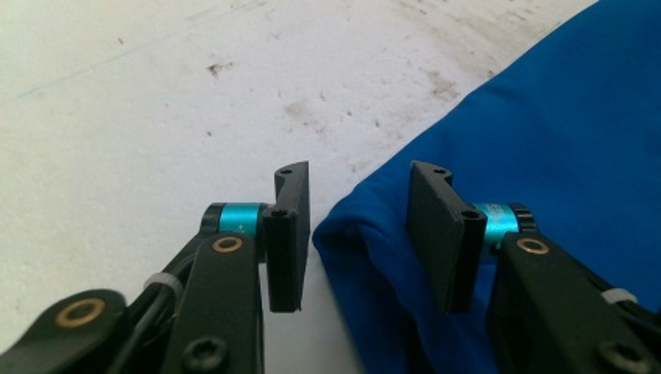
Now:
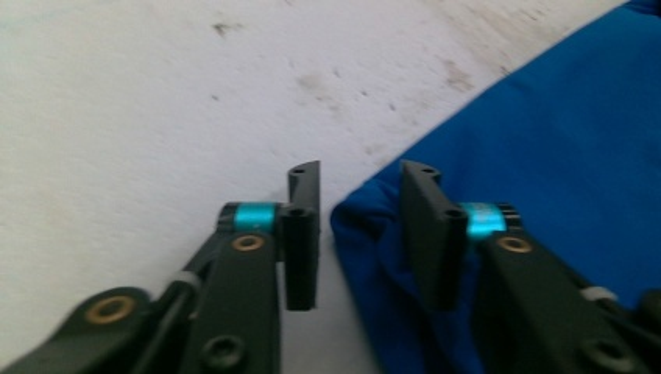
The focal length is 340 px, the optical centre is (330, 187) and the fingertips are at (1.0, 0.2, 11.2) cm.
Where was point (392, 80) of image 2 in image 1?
[376, 97]
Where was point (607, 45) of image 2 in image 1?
[598, 36]
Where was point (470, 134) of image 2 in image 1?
[458, 137]
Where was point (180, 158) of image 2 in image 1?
[178, 192]
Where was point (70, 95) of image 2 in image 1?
[85, 145]
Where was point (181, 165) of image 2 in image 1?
[179, 199]
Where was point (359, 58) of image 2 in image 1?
[343, 80]
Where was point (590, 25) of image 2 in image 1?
[579, 15]
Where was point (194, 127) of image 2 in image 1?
[191, 162]
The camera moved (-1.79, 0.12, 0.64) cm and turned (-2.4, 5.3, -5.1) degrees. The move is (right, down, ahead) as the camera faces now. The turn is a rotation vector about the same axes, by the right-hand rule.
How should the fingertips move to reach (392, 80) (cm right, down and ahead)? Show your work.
Match in image 1: (376, 97)
Lens distortion: small
Corrected for the turn = (376, 97) rotated by (2.4, -5.3, 5.1) degrees = (353, 86)
Disparity in x = 353 - 392 = -39 px
Pixels from centre = 353 - 330 = 23 px
Depth = (focal length × move right - pixels from centre × move ahead) / disparity = (340 × (-1.79) - 23 × 0.64) / (-39) = (-608.6 - 14.72) / (-39) = -623.32 / (-39) = 16.0 cm
Right of the camera = (x - centre x) × depth / focal length = (392 - 330) × 16.0 / 340 = 2.9 cm
Down from the camera = (y - centre y) × depth / focal length = (80 - 187) × 16.0 / 340 = -5.0 cm
From the fingertips = (right, down, depth) - fingertips = (2.9, -5.0, 16.0) - (1.0, 0.2, 11.2) = (1.9, -5.2, 4.8) cm
Would closing now pinch that exact spot? no
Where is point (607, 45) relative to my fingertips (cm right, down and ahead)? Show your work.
Match in image 1: (598, 36)
Lens distortion: small
Corrected for the turn = (598, 36) rotated by (2.4, -5.3, 5.1) degrees = (566, 51)
Disparity in x = 566 - 607 = -41 px
Pixels from centre = 566 - 330 = 236 px
Depth = (focal length × move right - pixels from centre × move ahead) / disparity = (340 × (-1.79) - 236 × 0.64) / (-41) = (-608.6 - 151.04) / (-41) = -759.64 / (-41) = 18.5 cm
Right of the camera = (x - centre x) × depth / focal length = (607 - 330) × 18.5 / 340 = 15.1 cm
Down from the camera = (y - centre y) × depth / focal length = (45 - 187) × 18.5 / 340 = -7.7 cm
From the fingertips = (right, down, depth) - fingertips = (15.1, -7.7, 18.5) - (1.0, 0.2, 11.2) = (14.1, -7.9, 7.3) cm
Would closing now pinch that exact spot? no
